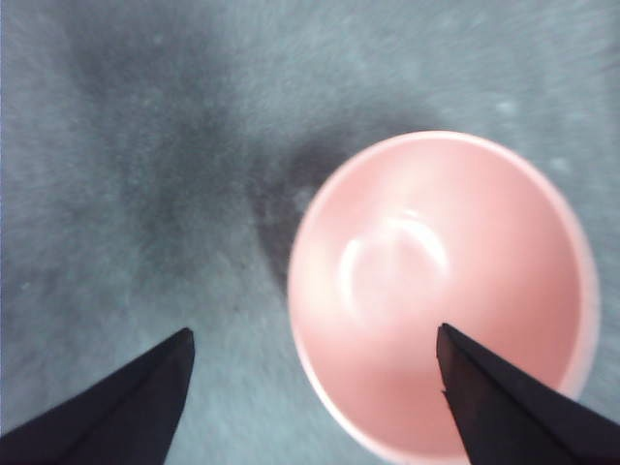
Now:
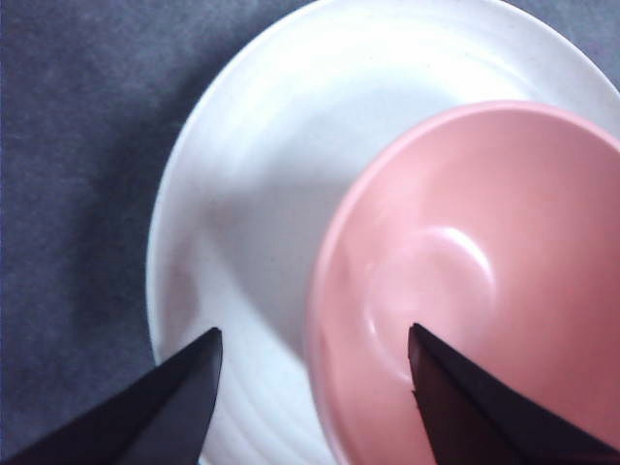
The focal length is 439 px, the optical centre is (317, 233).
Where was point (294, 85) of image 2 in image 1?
out of view
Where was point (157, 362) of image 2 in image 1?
on the gripper
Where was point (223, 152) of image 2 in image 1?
out of view
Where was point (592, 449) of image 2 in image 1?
on the gripper
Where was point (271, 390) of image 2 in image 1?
out of view
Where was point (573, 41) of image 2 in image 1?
out of view
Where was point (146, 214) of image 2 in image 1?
out of view
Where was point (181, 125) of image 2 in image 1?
out of view
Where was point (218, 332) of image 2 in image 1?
on the gripper
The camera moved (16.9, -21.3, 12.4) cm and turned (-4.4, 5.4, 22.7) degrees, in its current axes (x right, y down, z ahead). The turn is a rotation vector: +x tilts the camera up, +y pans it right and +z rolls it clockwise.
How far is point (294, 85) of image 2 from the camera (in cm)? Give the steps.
In image 1: out of view, so can't triangulate
Depth by eye ~ 15.3 cm
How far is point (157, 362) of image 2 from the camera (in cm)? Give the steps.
In image 1: it moves with the camera, so can't triangulate
Depth by eye ~ 12.4 cm
